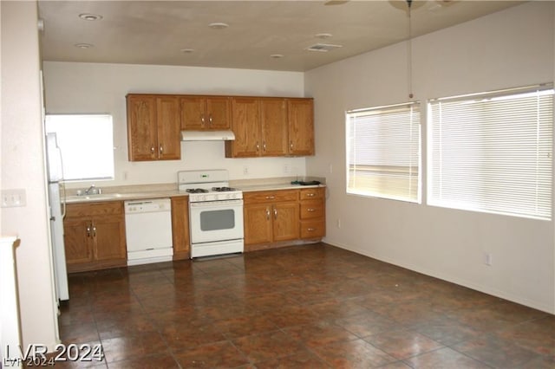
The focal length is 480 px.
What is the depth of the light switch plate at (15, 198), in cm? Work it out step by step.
Edge pixels: (0, 198), (26, 198)
Real size: about 18.8 cm
Size in the image = 26 - 0 = 26 px
Distance = focal length * real size / size in the image = 480 * 18.8 / 26 = 347.1 cm
